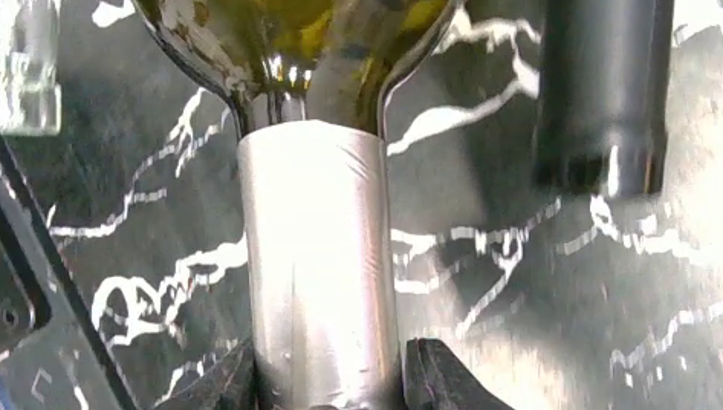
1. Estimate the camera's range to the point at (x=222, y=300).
Somewhere near 25.6 cm.
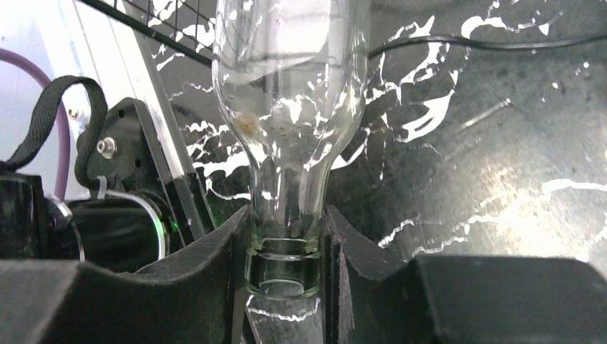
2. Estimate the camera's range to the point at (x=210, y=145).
Somewhere near 19.7 cm.
